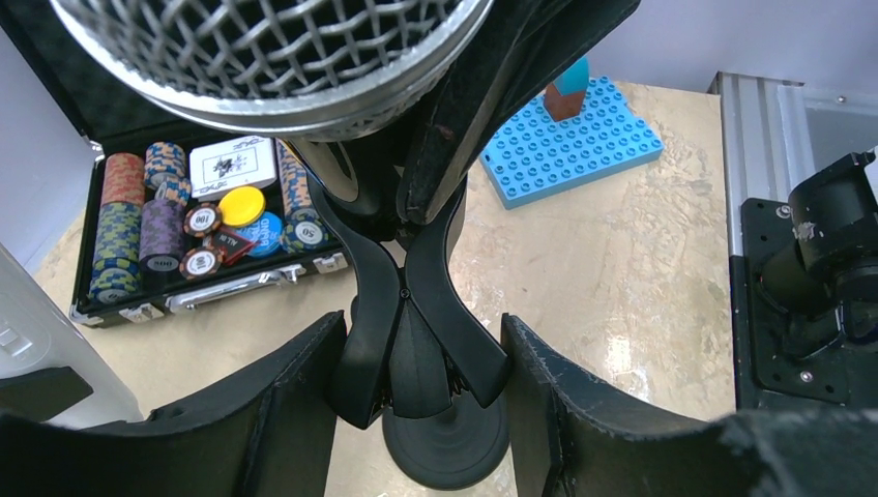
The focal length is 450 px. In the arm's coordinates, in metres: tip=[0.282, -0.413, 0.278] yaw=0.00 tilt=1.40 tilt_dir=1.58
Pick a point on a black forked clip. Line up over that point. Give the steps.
Black forked clip: at (421, 352)
Spot straight below the gripper: (421, 325)
Gap right in the image ≈ 0.002 m
Gap up in the image ≈ -0.016 m
Image right, in the arm's axes = (cos(yaw), sin(yaw)) = (cos(0.00), sin(0.00)) = (1.000, 0.000)
Image up, in the arm's axes = (-sin(yaw), cos(yaw)) = (0.000, 1.000)
Move = gap right × image right + gap up × image up = 0.002 × (1.000, 0.000) + (-0.016) × (0.000, 1.000) = (0.002, -0.016) m
Goal = tip + move = (0.282, -0.413) + (0.002, -0.016) = (0.284, -0.429) m
Length of the move = √(0.002² + (-0.016)²) = 0.016 m
Lined up before the move (within 0.02 m)? 0.016 < 0.02, so yes
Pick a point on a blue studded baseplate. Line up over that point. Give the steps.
Blue studded baseplate: at (547, 155)
Spot straight below the gripper: (421, 325)
Gap right in the image ≈ 0.107 m
Gap up in the image ≈ 0.292 m
Image right, in the arm's axes = (cos(yaw), sin(yaw)) = (cos(0.00), sin(0.00)) = (1.000, 0.000)
Image up, in the arm's axes = (-sin(yaw), cos(yaw)) = (0.000, 1.000)
Move = gap right × image right + gap up × image up = 0.107 × (1.000, 0.000) + 0.292 × (0.000, 1.000) = (0.107, 0.292) m
Goal = tip + move = (0.282, -0.413) + (0.107, 0.292) = (0.389, -0.121) m
Length of the move = √(0.107² + 0.292²) = 0.311 m
Lined up before the move (within 0.02 m)? 0.311 ≥ 0.02, so no
